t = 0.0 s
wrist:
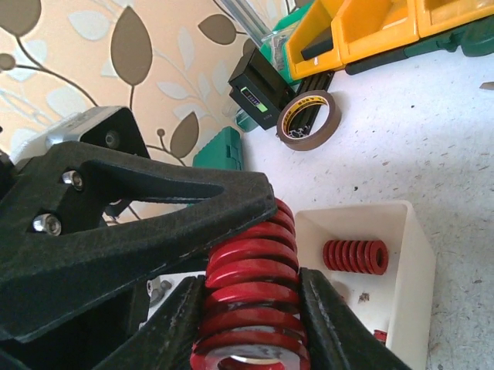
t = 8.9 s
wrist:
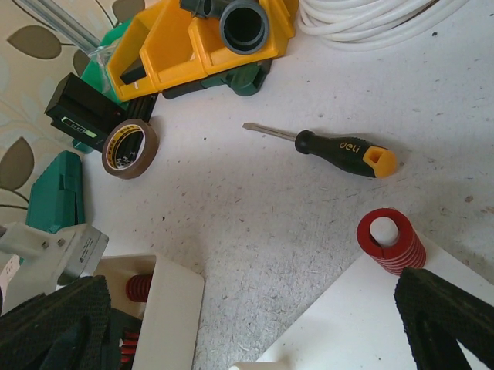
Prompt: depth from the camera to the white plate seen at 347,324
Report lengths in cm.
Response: 21.8

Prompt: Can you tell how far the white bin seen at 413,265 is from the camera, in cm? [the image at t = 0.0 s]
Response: 20.0

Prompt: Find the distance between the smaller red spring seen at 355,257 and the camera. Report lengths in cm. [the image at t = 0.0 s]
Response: 26.7

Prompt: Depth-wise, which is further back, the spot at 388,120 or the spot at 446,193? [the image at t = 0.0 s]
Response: spot at 388,120

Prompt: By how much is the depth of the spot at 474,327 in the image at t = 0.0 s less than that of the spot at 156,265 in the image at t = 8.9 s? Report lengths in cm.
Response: 5.4

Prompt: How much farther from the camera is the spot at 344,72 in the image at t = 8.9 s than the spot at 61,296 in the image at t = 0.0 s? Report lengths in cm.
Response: 25.2

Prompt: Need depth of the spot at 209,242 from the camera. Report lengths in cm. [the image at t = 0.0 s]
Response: 8.6

